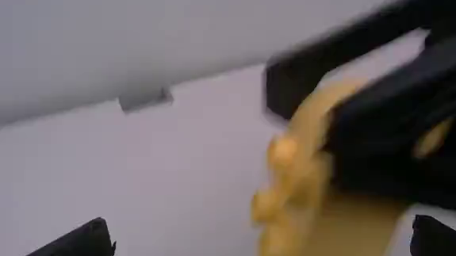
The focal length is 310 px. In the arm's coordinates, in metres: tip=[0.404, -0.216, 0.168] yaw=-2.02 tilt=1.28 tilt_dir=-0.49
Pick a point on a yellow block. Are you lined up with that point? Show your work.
Yellow block: pixel (338, 246)
Where the gripper would land, going straight down: below the image
Offset right in the image ≈ 0.012 m
Offset up in the image ≈ -0.016 m (as if seen from straight overhead; perspective puts the point's pixel above the landing spot)
Image right, in the arm's axes = (cos(yaw), sin(yaw)) = (cos(-2.02), sin(-2.02)) = (-0.434, -0.901)
Image up, in the arm's axes = (-sin(yaw), cos(yaw)) = (0.901, -0.434)
Move = offset right * image right + offset up * image up = 0.012 * (-0.434, -0.901) + (-0.016) * (0.901, -0.434) = (-0.020, -0.004) m
Target = tip + move = (0.404, -0.216) + (-0.020, -0.004) = (0.384, -0.220) m
Length of the move = sqrt((-0.020)^2 + (-0.004)^2) = 0.02040 m
Lined up (within 0.02 m)? 0.02040 >= 0.02, so no
